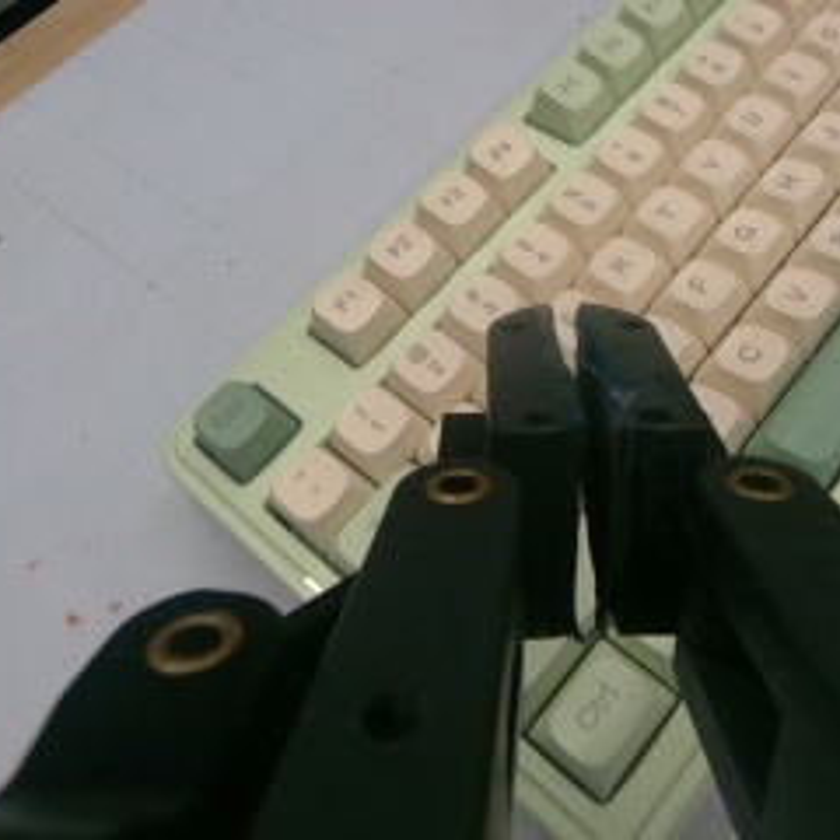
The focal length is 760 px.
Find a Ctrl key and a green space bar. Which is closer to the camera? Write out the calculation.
Ctrl key: pixel (603, 715), depth ~ 13.4 cm
Green space bar: pixel (831, 407), depth ~ 15.6 cm
Comparison: 13.4 < 15.6
Answer: Ctrl key
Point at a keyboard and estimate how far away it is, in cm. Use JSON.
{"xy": [806, 176], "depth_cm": 18.3}
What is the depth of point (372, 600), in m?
0.063
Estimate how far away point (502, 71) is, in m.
0.274
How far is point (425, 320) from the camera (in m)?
0.184
